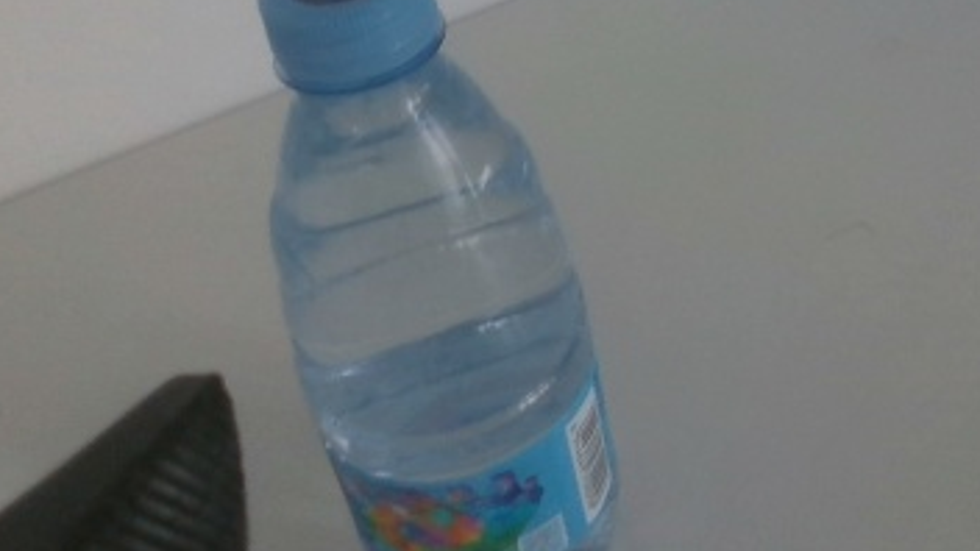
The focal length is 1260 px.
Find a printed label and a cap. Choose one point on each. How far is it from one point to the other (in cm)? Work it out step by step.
Printed label: at (466, 532), depth ≈ 28.2 cm
Cap: at (349, 4), depth ≈ 22.9 cm
Offset across the image ≈ 11.4 cm
Depth offset = 28.2 - 22.9 = 5.3 cm
Total distance = sqrt(offset across the image^2 + depth offset^2) = sqrt(11.4^2 + 5.3^2) = 12.6 cm
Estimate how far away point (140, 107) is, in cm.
48.9
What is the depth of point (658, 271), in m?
0.40
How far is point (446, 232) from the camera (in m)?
0.25
